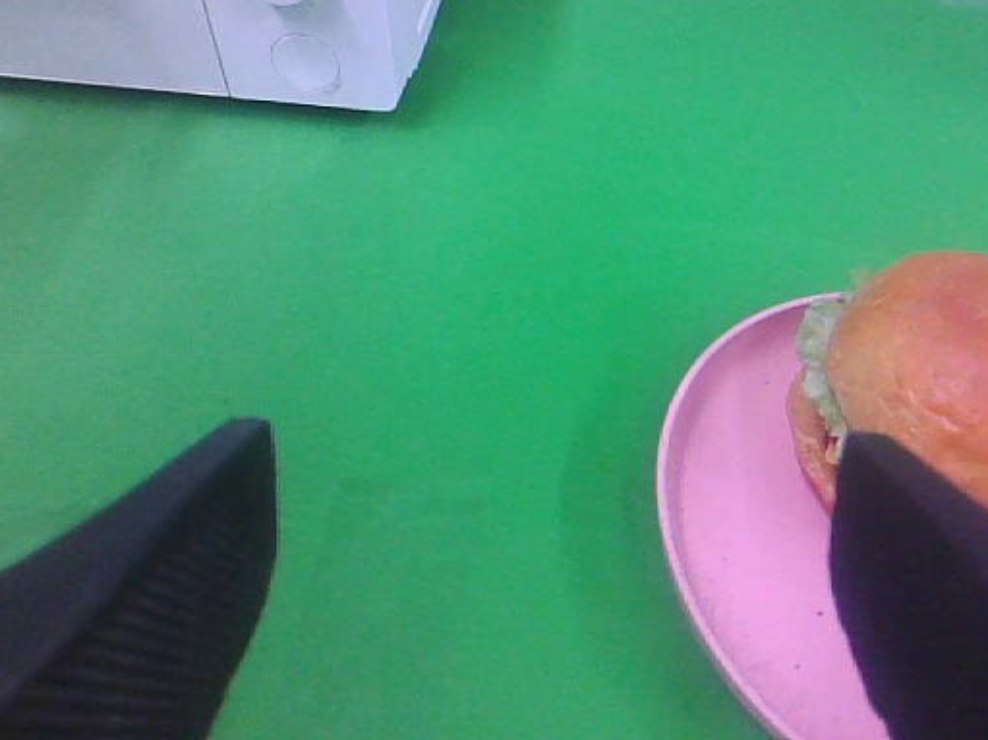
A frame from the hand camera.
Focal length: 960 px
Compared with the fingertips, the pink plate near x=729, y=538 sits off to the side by 6.6 cm right.
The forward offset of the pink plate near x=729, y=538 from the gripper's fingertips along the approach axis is 19.9 cm.
